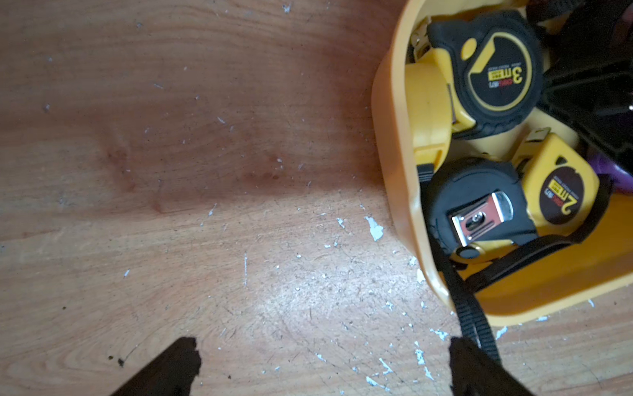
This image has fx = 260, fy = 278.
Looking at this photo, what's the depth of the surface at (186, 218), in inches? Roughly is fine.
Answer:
about 7 inches
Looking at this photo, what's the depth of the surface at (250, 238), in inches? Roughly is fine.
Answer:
about 7 inches
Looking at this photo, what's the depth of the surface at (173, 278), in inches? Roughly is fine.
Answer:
about 7 inches
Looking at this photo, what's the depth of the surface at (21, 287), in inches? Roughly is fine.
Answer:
about 6 inches
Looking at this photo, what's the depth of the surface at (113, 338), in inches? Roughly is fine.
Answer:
about 7 inches
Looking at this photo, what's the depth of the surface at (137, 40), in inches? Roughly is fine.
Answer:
about 6 inches
